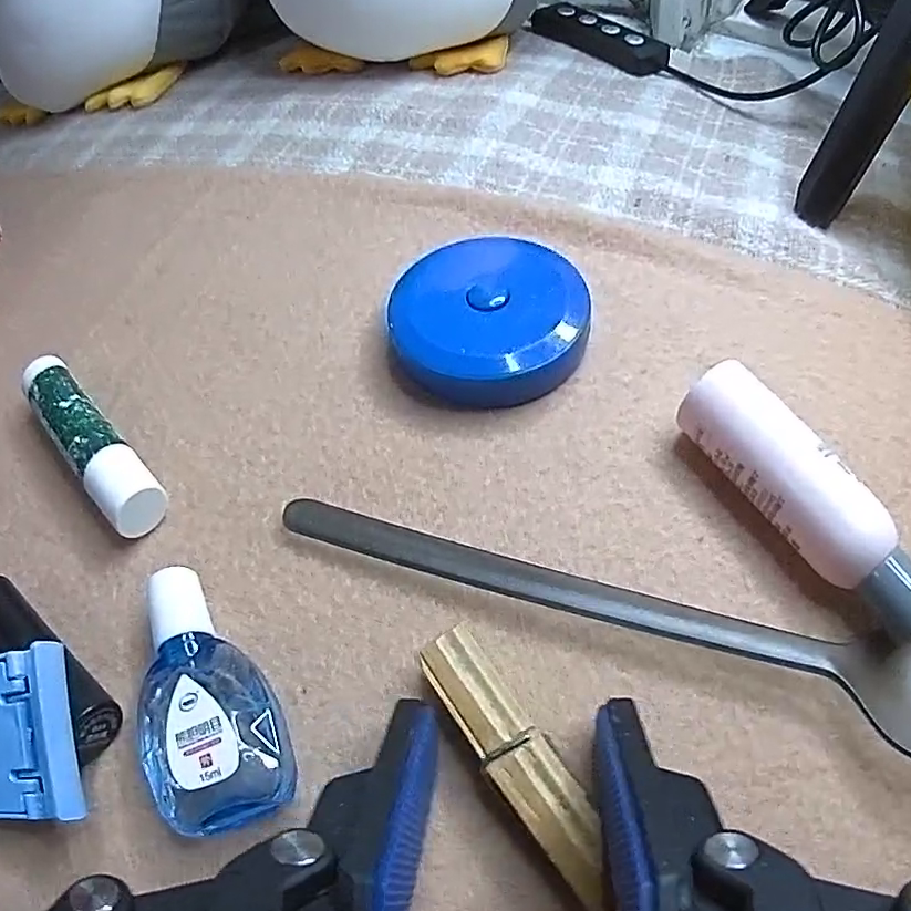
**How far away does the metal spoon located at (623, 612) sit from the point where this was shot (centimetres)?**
It's about 13.4 cm away.

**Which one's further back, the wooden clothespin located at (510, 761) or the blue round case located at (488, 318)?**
Farther: the blue round case

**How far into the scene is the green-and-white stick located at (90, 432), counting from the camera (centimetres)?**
About 14.4 cm.

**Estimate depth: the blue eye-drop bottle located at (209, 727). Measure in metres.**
0.113 m from the camera.

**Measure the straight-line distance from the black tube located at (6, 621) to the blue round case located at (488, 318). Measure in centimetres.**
Roughly 13.5 cm in a straight line.

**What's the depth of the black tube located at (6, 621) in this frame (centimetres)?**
The black tube located at (6, 621) sits about 12.5 cm away.

